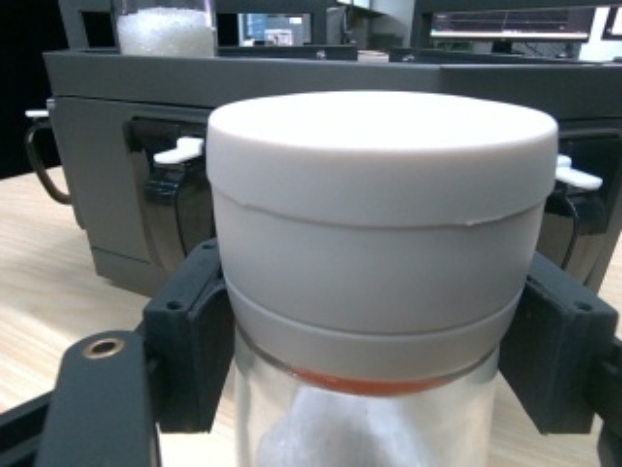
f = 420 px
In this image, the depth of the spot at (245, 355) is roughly 7.6 centimeters.
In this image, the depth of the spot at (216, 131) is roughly 6.2 centimeters.
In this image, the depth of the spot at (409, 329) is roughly 6.1 centimeters.
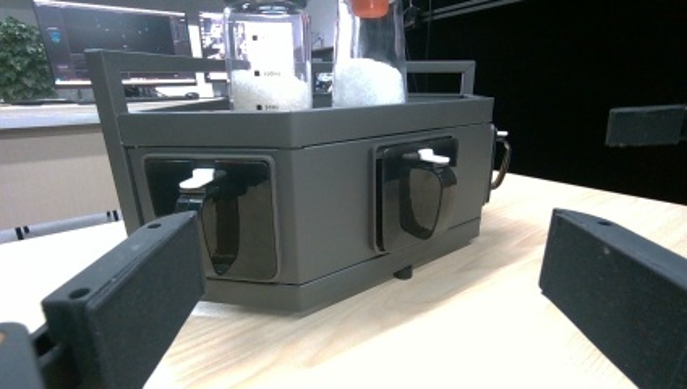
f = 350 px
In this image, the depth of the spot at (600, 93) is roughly 97.8 centimeters.
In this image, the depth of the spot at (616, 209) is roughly 45.0 centimeters.
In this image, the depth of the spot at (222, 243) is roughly 22.2 centimeters.
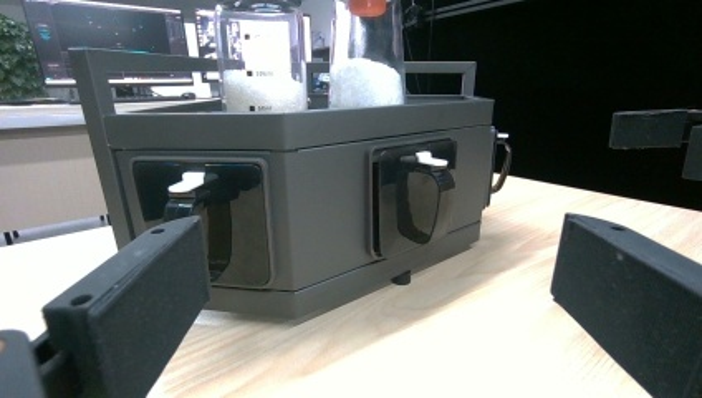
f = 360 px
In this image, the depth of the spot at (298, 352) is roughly 21.8 centimeters.
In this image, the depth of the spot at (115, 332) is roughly 6.2 centimeters.
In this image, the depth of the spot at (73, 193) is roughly 138.7 centimeters.
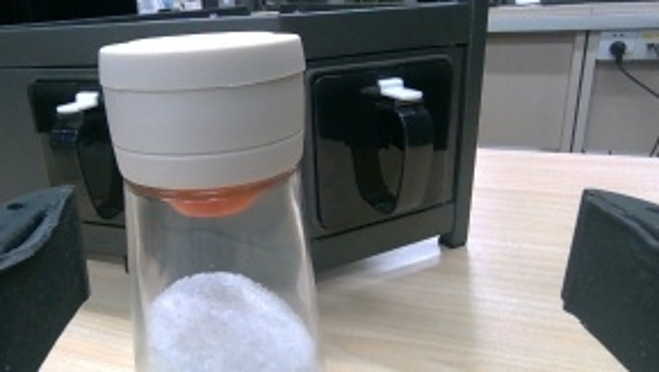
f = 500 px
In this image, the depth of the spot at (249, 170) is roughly 12.6 centimeters.
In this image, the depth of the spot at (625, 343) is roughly 8.4 centimeters.
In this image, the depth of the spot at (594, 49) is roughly 152.5 centimeters.
